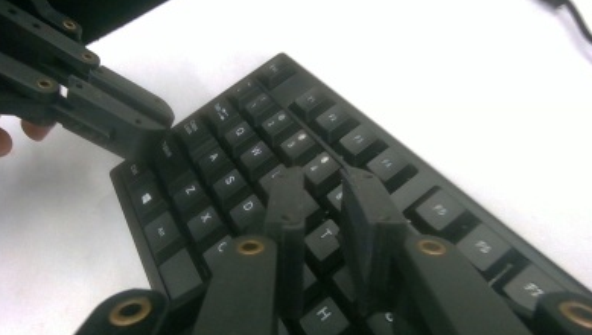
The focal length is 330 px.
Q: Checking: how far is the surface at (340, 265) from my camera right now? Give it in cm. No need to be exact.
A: About 13 cm.
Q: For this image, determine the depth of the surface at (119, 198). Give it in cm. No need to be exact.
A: About 18 cm.
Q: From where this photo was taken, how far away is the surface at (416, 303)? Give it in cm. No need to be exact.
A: About 6 cm.
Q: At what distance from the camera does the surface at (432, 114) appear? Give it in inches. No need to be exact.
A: About 7 in.
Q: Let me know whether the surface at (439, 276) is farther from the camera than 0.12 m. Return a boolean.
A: False
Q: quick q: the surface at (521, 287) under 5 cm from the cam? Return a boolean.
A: False
